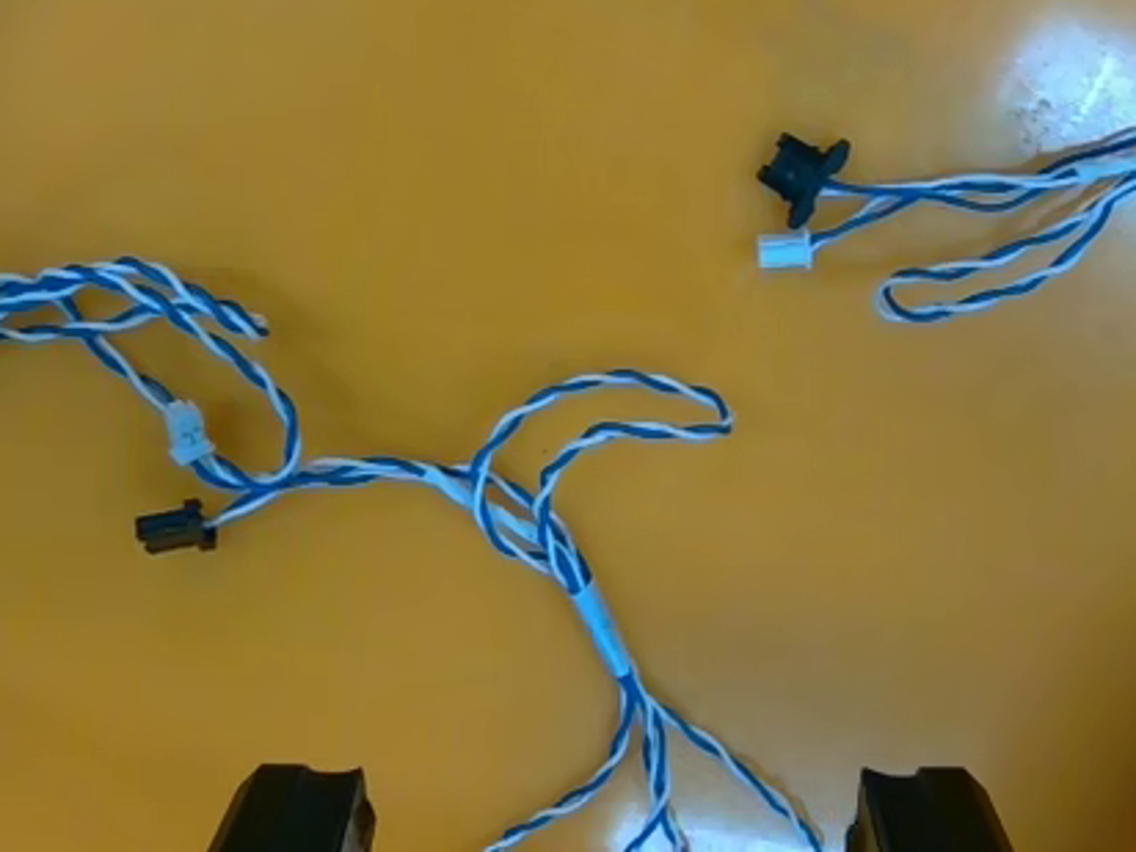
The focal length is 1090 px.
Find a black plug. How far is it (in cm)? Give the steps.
Location: (169, 522)
Edges: (135, 531), (209, 524)
Size in pixels = sqrt((209 - 135)^2 + (531 - 524)^2) = 74 px
Actual size ≈ 1.1 cm
Depth = focal length * actual size / size in pixels = 1090 * 1.1 / 74 = 16.2 cm
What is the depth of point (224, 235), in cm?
16.6
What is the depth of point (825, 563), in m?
0.190
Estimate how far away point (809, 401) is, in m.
0.182
